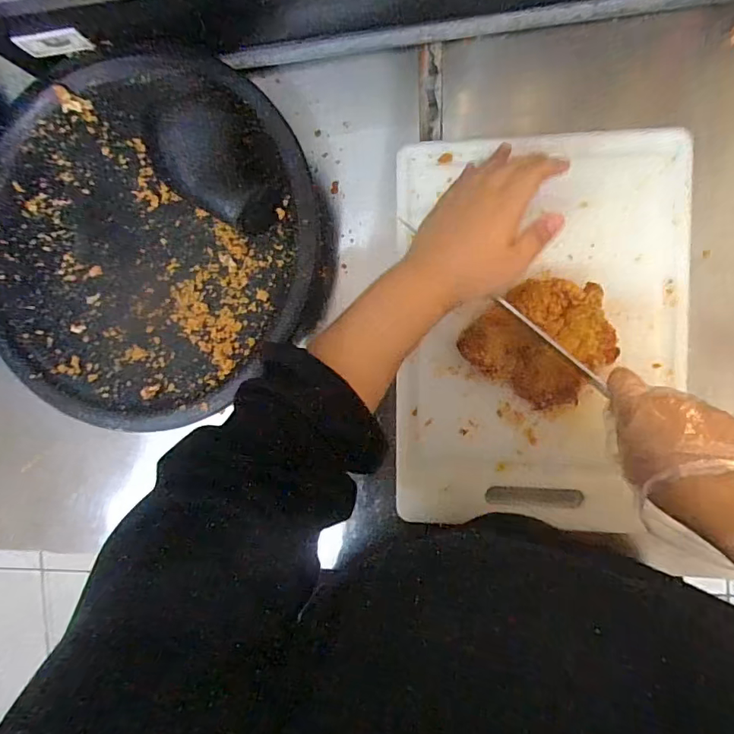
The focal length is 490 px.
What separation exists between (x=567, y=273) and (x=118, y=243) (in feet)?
1.360

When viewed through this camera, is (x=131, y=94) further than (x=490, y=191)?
Yes

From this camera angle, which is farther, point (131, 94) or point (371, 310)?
point (131, 94)

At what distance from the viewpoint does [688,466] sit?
317mm

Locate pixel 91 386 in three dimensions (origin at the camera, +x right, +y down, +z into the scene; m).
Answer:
(-0.262, 0.018, 0.453)

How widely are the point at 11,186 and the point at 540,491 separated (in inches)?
22.66

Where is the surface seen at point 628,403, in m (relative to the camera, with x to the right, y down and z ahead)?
(0.177, 0.024, 0.349)

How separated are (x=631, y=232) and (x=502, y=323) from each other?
0.142 metres

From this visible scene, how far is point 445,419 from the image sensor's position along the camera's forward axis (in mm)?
457

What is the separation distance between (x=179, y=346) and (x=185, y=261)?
7.9cm

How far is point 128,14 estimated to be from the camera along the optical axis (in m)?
0.384

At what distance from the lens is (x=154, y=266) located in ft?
1.468

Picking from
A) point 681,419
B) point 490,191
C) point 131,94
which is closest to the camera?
point 681,419

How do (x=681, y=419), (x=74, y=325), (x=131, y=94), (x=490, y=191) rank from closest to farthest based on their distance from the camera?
1. (x=681, y=419)
2. (x=490, y=191)
3. (x=131, y=94)
4. (x=74, y=325)

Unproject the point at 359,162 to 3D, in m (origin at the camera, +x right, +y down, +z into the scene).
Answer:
(-0.011, -0.261, 0.616)

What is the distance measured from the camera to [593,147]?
0.418 meters

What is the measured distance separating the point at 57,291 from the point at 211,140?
217 millimetres

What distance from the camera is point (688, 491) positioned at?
316 mm

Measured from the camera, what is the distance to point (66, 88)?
16.50 inches

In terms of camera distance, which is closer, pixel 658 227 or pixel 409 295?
pixel 409 295

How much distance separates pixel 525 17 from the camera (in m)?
0.430

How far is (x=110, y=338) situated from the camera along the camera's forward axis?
18.10 inches

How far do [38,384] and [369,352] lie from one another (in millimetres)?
339
